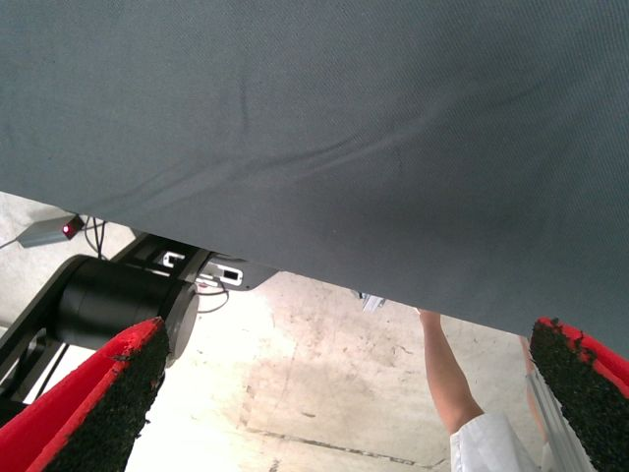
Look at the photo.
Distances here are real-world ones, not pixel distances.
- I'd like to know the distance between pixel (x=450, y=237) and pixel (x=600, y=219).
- Roughly 7.3 cm in a straight line.
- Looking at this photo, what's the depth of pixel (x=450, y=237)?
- Around 20.7 cm.
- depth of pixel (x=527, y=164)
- Depth: 17.7 cm.
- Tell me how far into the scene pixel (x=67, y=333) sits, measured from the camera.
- Depth: 47.4 cm.
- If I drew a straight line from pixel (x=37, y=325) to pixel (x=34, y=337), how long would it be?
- I'd say 3.1 cm.
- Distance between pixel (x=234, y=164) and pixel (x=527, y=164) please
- About 14.2 cm, straight-line.
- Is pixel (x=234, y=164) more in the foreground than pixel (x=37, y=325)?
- Yes
